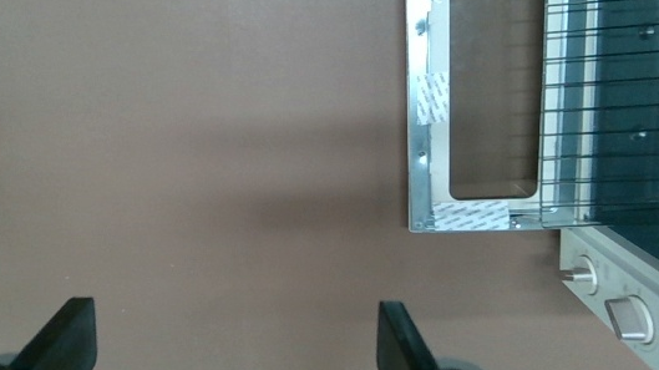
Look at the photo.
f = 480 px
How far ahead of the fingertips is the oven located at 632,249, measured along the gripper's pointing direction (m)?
0.232 metres

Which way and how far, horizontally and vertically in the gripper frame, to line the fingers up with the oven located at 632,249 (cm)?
30.3 centimetres to the right / 7.0 centimetres down

